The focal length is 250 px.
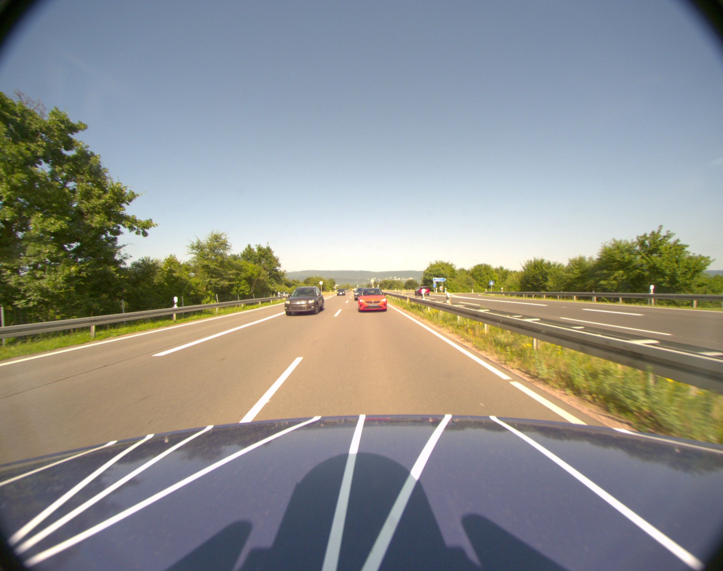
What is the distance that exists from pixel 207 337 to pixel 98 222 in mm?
6675

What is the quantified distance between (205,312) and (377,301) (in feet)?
40.3

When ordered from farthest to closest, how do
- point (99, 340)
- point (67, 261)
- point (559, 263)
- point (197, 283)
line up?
point (559, 263) > point (197, 283) > point (67, 261) > point (99, 340)

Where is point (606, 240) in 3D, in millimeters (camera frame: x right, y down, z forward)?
(21525, -4192, 22435)

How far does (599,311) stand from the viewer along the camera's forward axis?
13525 mm

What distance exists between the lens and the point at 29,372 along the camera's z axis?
231 inches

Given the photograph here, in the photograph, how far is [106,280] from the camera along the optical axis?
39.1 feet

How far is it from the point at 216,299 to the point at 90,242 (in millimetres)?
14519

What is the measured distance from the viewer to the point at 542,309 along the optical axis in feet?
50.5

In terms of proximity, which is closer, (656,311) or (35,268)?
(35,268)

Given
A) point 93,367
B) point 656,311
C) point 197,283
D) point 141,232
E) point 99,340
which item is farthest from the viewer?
point 197,283

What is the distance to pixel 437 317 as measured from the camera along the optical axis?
1074cm

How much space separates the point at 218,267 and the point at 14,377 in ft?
62.4

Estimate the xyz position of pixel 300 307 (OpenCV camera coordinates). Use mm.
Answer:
(-3417, 1056, 13977)

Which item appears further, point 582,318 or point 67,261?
point 582,318

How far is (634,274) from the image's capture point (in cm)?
2098

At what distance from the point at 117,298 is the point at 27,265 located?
6.01 metres

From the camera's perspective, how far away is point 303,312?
45.9 ft

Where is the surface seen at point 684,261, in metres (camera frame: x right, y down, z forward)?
(22.60, -1.90, 17.86)

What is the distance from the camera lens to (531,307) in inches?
659

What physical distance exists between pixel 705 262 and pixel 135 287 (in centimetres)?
3766

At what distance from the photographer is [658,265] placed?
1859 cm

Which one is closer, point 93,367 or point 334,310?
point 93,367
